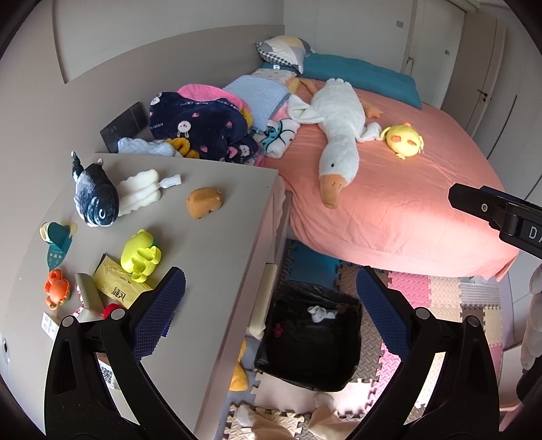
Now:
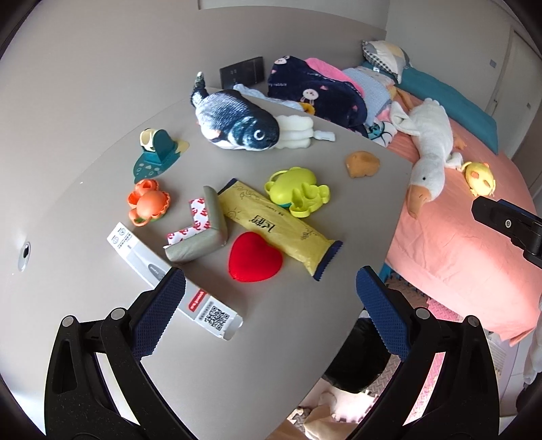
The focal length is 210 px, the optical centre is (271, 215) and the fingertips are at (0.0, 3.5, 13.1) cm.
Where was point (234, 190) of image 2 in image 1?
[103, 266]
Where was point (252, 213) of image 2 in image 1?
[112, 285]
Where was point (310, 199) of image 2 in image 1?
[150, 260]
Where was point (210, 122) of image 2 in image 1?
[78, 206]
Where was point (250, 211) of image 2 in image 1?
[112, 284]
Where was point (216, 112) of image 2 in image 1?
[79, 197]
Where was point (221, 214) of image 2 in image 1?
[94, 292]
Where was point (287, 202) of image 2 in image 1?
[130, 271]
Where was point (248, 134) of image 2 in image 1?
[96, 216]
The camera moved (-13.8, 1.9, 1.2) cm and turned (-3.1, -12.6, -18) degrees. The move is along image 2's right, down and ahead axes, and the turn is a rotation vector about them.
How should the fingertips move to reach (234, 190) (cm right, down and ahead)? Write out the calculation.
Same point in image 1: (103, 266)
Lens distortion: too large to triangulate
Depth by eye ~ 23.6 cm
Right of the camera = (x - centre x) * depth / focal length = (234 - 271) * 23.6 / 210 = -4.2 cm
Down from the camera = (y - centre y) * depth / focal length = (190 - 215) * 23.6 / 210 = -2.8 cm
Offset = (right, down, depth) - fingertips = (-4.2, -2.8, 23.6) - (0.0, 3.5, 13.1) = (-4.2, -6.3, 10.5) cm
Is that point where the fingertips would close? no
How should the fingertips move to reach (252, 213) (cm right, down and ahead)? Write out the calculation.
Same point in image 1: (112, 285)
Lens distortion: too large to triangulate
Depth by eye ~ 21.2 cm
Right of the camera = (x - centre x) * depth / focal length = (252 - 271) * 21.2 / 210 = -1.9 cm
Down from the camera = (y - centre y) * depth / focal length = (213 - 215) * 21.2 / 210 = -0.2 cm
Offset = (right, down, depth) - fingertips = (-1.9, -0.2, 21.2) - (0.0, 3.5, 13.1) = (-1.9, -3.7, 8.1) cm
Is that point where the fingertips would close? no
